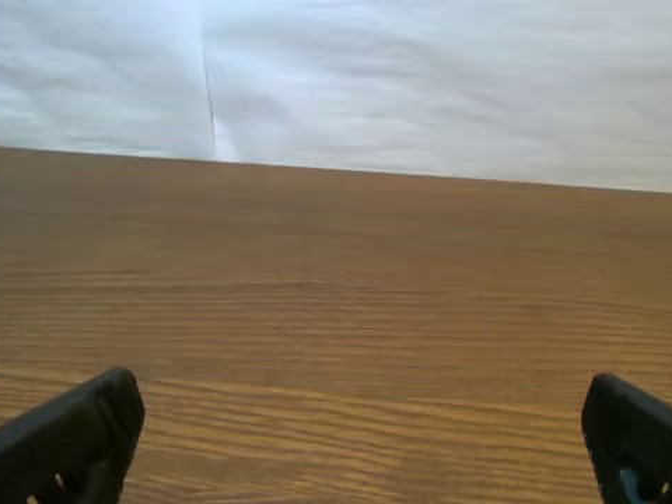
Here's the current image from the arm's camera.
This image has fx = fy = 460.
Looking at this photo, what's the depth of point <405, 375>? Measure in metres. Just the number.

0.325

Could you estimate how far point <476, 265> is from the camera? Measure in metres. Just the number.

0.443

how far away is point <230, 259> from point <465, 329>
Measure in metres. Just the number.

0.228

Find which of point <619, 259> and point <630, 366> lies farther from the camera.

point <619, 259>

